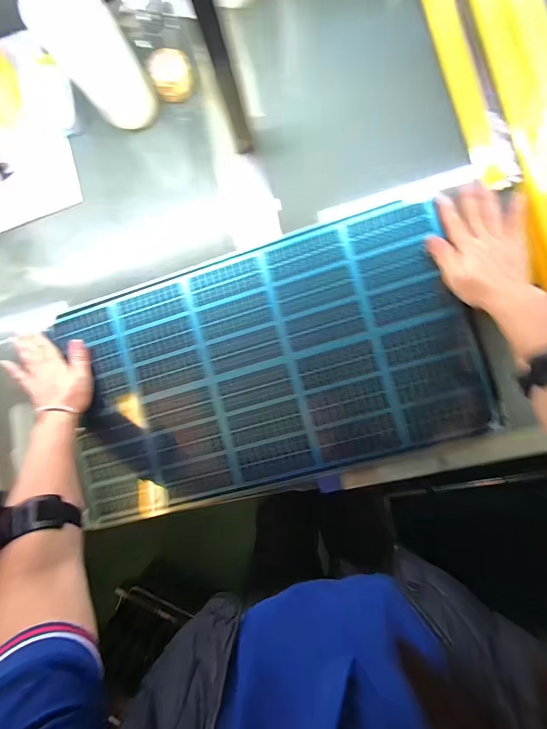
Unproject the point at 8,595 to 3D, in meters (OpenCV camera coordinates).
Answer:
(-0.238, 0.207, 0.270)

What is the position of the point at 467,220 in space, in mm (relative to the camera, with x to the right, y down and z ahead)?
(249, -185, 386)

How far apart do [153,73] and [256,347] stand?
0.415 metres

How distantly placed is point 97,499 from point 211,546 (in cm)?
119.3

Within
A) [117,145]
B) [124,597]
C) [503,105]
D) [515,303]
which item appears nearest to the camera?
[515,303]

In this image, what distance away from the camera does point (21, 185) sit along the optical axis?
0.510m

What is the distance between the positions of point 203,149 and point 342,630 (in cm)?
60.9

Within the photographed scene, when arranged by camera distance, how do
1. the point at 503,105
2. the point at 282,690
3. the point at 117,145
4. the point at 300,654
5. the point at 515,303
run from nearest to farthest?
the point at 282,690, the point at 300,654, the point at 515,303, the point at 503,105, the point at 117,145

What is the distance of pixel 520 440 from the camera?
0.376 meters

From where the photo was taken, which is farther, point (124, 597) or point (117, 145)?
point (124, 597)

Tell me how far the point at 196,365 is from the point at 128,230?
0.268 m

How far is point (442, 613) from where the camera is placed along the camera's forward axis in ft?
0.705

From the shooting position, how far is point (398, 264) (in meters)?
0.400

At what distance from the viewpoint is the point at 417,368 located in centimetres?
39.9

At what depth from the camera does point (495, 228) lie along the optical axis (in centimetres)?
37.7

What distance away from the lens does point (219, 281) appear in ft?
1.423

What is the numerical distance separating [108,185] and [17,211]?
19.4 centimetres

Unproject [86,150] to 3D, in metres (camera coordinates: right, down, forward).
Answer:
(-0.284, -0.325, 0.456)

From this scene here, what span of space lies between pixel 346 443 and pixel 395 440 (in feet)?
0.210

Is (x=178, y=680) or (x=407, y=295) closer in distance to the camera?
(x=178, y=680)

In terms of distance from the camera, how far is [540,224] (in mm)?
373

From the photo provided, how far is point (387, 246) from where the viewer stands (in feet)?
1.322

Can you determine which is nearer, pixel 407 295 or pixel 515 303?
pixel 515 303
